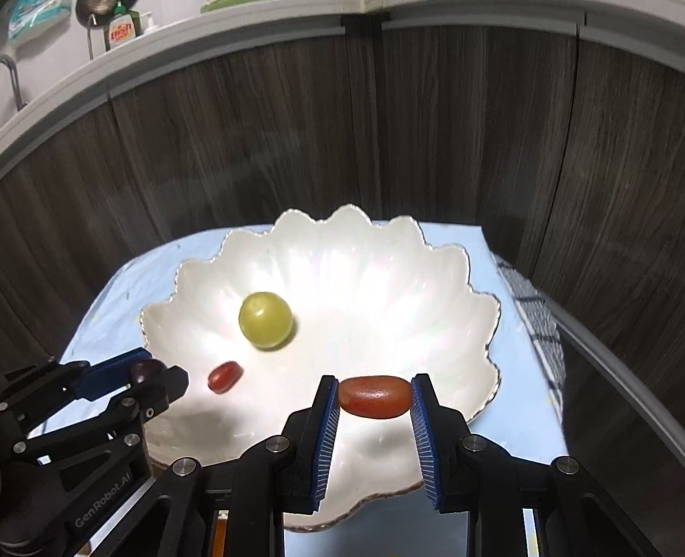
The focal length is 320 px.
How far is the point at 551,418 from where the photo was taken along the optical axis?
179mm

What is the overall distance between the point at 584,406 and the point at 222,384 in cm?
43.9

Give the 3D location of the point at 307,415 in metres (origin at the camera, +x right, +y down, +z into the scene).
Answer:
(-0.012, 0.043, 0.093)

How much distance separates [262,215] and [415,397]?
0.52 metres

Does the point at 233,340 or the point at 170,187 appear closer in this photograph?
the point at 233,340

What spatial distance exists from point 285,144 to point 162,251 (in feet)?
0.89

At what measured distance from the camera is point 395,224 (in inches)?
11.36

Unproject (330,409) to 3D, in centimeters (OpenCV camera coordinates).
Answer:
(-0.5, 4.2, 9.7)

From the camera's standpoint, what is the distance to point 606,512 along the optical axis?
3.6cm

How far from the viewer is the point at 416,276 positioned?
0.27m

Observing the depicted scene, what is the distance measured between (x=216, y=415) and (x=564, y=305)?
387 mm

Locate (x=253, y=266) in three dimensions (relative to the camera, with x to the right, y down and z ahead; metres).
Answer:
(-0.092, -0.013, 0.318)

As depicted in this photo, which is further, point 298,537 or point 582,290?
point 582,290

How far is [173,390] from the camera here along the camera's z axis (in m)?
0.15

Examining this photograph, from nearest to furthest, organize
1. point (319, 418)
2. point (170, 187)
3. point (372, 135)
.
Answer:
point (319, 418) < point (170, 187) < point (372, 135)

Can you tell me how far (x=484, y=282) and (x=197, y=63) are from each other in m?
0.50

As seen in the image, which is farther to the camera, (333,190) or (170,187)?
(333,190)

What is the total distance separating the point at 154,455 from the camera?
5.83 inches

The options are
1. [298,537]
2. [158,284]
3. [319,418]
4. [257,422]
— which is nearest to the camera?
[319,418]

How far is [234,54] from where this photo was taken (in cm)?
37.8

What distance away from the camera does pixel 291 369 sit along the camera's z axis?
0.25m

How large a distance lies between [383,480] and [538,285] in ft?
1.04

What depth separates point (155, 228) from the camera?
48.0 centimetres
